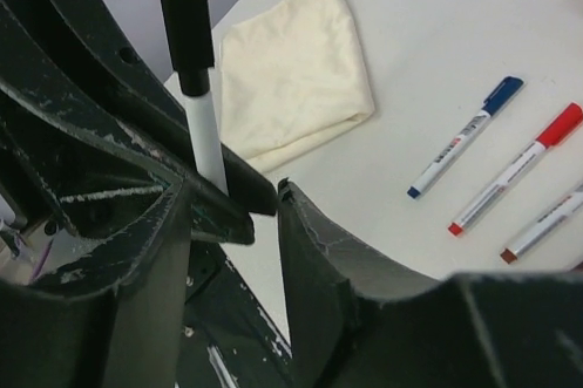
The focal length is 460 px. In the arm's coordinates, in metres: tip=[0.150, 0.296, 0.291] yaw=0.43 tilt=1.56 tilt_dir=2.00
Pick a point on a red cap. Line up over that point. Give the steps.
Red cap: at (571, 116)
Where the gripper would land: (251, 199)
Gap right in the image ~ 0.133 m
Gap up in the image ~ 0.150 m
Image right, in the arm's axes = (cos(yaw), sin(yaw)) = (cos(0.43), sin(0.43)) = (0.909, 0.417)
Image up, in the arm's axes = (-sin(yaw), cos(yaw)) = (-0.417, 0.909)
Move = gap right * image right + gap up * image up = 0.133 * (0.909, 0.417) + 0.150 * (-0.417, 0.909) = (0.058, 0.192) m
Target = tip + move = (0.150, 0.296) + (0.058, 0.192) = (0.208, 0.488) m
Length of the move = sqrt(0.058**2 + 0.192**2) = 0.201 m
Lined up to begin with (within 0.02 m)? 0.201 >= 0.02, so no
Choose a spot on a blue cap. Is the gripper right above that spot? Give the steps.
Blue cap: at (509, 86)
Where the gripper would land: (251, 199)
Gap right in the image ~ 0.105 m
Gap up in the image ~ 0.200 m
Image right, in the arm's axes = (cos(yaw), sin(yaw)) = (cos(0.43), sin(0.43)) = (0.909, 0.417)
Image up, in the arm's axes = (-sin(yaw), cos(yaw)) = (-0.417, 0.909)
Move = gap right * image right + gap up * image up = 0.105 * (0.909, 0.417) + 0.200 * (-0.417, 0.909) = (0.012, 0.226) m
Target = tip + move = (0.150, 0.296) + (0.012, 0.226) = (0.162, 0.522) m
Length of the move = sqrt(0.012**2 + 0.226**2) = 0.226 m
Lined up (within 0.02 m)? 0.226 >= 0.02, so no
